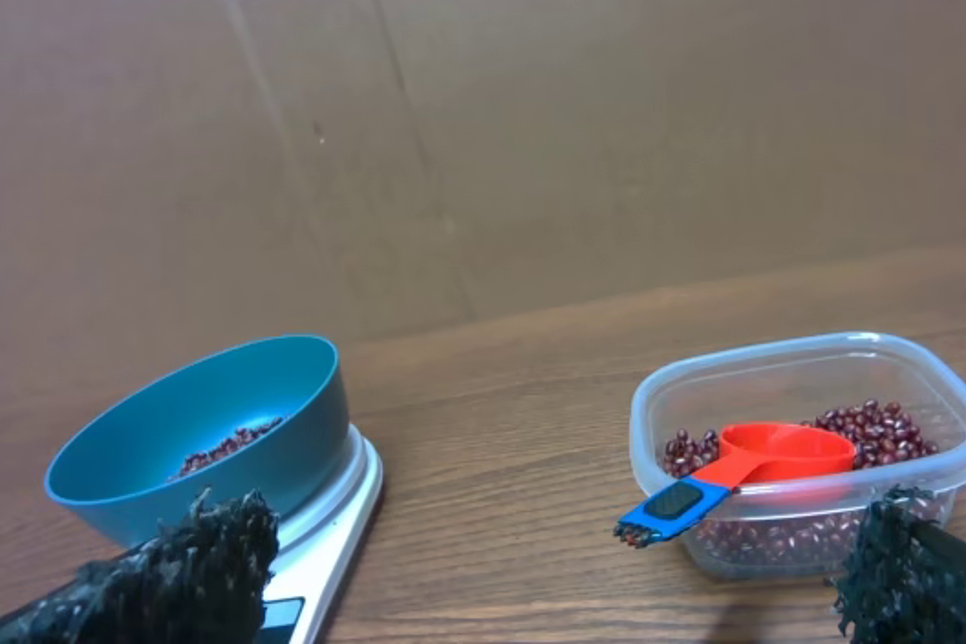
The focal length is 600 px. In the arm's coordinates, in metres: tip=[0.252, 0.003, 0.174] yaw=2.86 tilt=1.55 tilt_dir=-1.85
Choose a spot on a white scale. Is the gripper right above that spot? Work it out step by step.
White scale: pixel (321, 531)
Going straight down, the gripper lands: below the image
Error right in the image ≈ -0.190 m
Error up in the image ≈ 0.193 m
Image right, in the arm's axes = (cos(yaw), sin(yaw)) = (cos(2.86), sin(2.86)) = (-0.961, 0.278)
Image up, in the arm's axes = (-sin(yaw), cos(yaw)) = (-0.278, -0.961)
Move = error right × image right + error up × image up = -0.190 × (-0.961, 0.278) + 0.193 × (-0.278, -0.961) = (0.129, -0.238) m
New position = tip + move = (0.252, 0.003) + (0.129, -0.238) = (0.381, -0.235) m
Distance to move = √(0.129² + (-0.238)²) = 0.271 m
Lined up (within 0.02 m)? 0.271 ≥ 0.02, so no
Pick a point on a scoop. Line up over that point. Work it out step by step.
Scoop: pixel (751, 454)
Going straight down, the gripper lands: below the image
Error right in the image ≈ 0.059 m
Error up in the image ≈ 0.147 m
Image right, in the arm's axes = (cos(yaw), sin(yaw)) = (cos(2.86), sin(2.86)) = (-0.961, 0.278)
Image up, in the arm's axes = (-sin(yaw), cos(yaw)) = (-0.278, -0.961)
Move = error right × image right + error up × image up = 0.059 × (-0.961, 0.278) + 0.147 × (-0.278, -0.961) = (-0.098, -0.125) m
New position = tip + move = (0.252, 0.003) + (-0.098, -0.125) = (0.154, -0.122) m
Distance to move = √((-0.098)² + (-0.125)²) = 0.159 m
Already lined up (within 0.02 m)? 0.159 ≥ 0.02, so no
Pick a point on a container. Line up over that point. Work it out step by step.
Container: pixel (780, 531)
Going straight down, the gripper lands: below the image
Error right in the image ≈ 0.063 m
Error up in the image ≈ 0.122 m
Image right, in the arm's axes = (cos(yaw), sin(yaw)) = (cos(2.86), sin(2.86)) = (-0.961, 0.278)
Image up, in the arm's axes = (-sin(yaw), cos(yaw)) = (-0.278, -0.961)
Move = error right × image right + error up × image up = 0.063 × (-0.961, 0.278) + 0.122 × (-0.278, -0.961) = (-0.094, -0.100) m
New position = tip + move = (0.252, 0.003) + (-0.094, -0.100) = (0.158, -0.097) m
Distance to move = √((-0.094)² + (-0.100)²) = 0.137 m
Already lined up (within 0.02 m)? 0.137 ≥ 0.02, so no
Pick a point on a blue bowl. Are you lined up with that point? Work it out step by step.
Blue bowl: pixel (271, 377)
Going straight down, the gripper lands: below the image
Error right in the image ≈ -0.254 m
Error up in the image ≈ 0.305 m
Image right, in the arm's axes = (cos(yaw), sin(yaw)) = (cos(2.86), sin(2.86)) = (-0.961, 0.278)
Image up, in the arm's axes = (-sin(yaw), cos(yaw)) = (-0.278, -0.961)
Move = error right × image right + error up × image up = -0.254 × (-0.961, 0.278) + 0.305 × (-0.278, -0.961) = (0.159, -0.364) m
New position = tip + move = (0.252, 0.003) + (0.159, -0.364) = (0.411, -0.361) m
Distance to move = √(0.159² + (-0.364)²) = 0.397 m
Lined up (within 0.02 m)? 0.397 ≥ 0.02, so no
